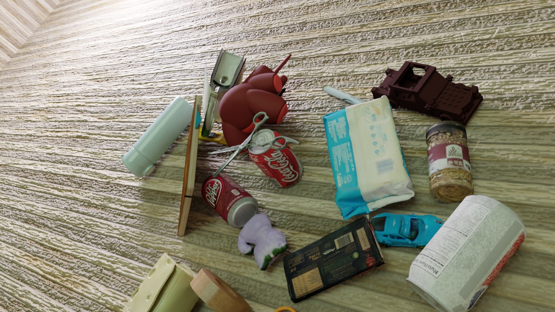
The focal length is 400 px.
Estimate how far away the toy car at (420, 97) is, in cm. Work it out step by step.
Edge pixels: (383, 79), (480, 104)
Physical span across the view ≈ 16.3 cm
Span in pixels = √((480 − 383)² + (104 − 79)²) = 100 px
Distance = focal length × physical span / span in pixels = 400 × 16.3 / 100 = 65.2 cm
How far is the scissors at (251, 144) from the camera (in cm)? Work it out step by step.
Edge pixels: (212, 176), (299, 142)
Physical span across the view ≈ 15.2 cm
Span in pixels = √((299 − 212)² + (176 − 142)²) = 93 px
Distance = focal length × physical span / span in pixels = 400 × 15.2 / 93 = 65.4 cm
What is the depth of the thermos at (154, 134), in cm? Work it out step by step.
Edge pixels: (190, 104), (130, 171)
Physical span across the view ≈ 21.3 cm
Span in pixels = √((190 − 130)² + (171 − 104)²) = 90 px
Distance = focal length × physical span / span in pixels = 400 × 21.3 / 90 = 94.7 cm
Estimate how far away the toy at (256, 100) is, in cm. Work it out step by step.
Edge pixels: (290, 55), (228, 146)
Physical span across the view ≈ 21.9 cm
Span in pixels = √((290 − 228)² + (146 − 55)²) = 110 px
Distance = focal length × physical span / span in pixels = 400 × 21.9 / 110 = 79.6 cm
